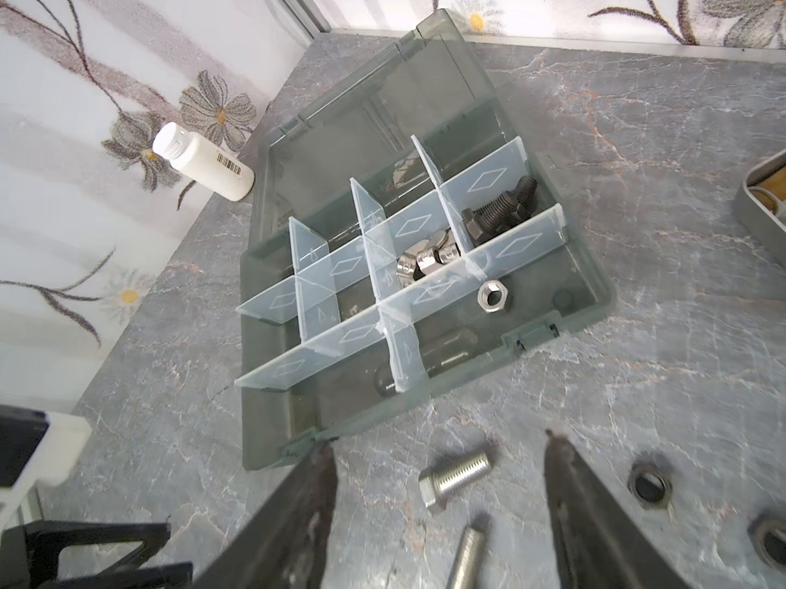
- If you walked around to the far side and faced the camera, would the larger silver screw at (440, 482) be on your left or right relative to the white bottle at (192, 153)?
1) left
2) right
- 1)
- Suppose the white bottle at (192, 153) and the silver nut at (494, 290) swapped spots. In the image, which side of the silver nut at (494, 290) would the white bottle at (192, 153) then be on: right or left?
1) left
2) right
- 2)
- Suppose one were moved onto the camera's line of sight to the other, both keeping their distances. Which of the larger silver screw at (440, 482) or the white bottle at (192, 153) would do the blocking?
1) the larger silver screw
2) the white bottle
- 1)
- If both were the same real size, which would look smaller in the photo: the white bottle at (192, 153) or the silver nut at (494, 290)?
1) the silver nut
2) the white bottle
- 2)
